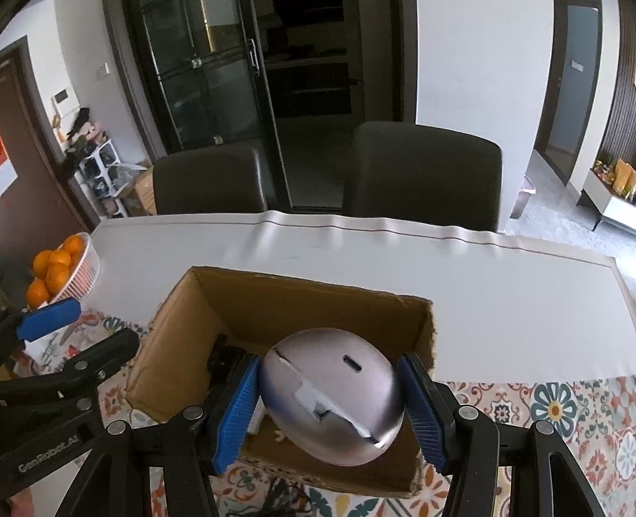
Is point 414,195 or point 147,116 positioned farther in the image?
point 147,116

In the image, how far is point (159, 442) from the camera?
0.06 m

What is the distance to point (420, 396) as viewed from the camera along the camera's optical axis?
82 millimetres

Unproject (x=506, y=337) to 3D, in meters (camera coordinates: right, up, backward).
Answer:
(0.266, -0.105, -0.316)

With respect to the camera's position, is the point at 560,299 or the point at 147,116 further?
the point at 147,116

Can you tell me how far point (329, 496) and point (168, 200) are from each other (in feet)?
2.48

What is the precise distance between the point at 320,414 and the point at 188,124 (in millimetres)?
1818

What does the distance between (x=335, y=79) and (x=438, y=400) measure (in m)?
3.22

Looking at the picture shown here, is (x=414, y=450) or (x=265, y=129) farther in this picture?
(x=265, y=129)

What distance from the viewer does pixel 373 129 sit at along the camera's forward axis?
591 millimetres

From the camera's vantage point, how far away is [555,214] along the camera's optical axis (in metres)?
1.58

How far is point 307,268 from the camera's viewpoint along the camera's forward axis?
44.8 cm

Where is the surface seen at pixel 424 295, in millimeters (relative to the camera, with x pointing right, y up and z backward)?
(155, -52, -384)

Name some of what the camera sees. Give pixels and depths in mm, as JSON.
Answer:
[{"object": "silver computer mouse", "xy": [333, 396], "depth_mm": 90}, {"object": "white-covered table", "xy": [506, 301], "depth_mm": 354}]

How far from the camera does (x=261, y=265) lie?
0.47 m

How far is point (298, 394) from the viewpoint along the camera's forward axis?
92 millimetres

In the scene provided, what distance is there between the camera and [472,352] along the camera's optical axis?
31.1 cm

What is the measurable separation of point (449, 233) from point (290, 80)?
300.8 centimetres
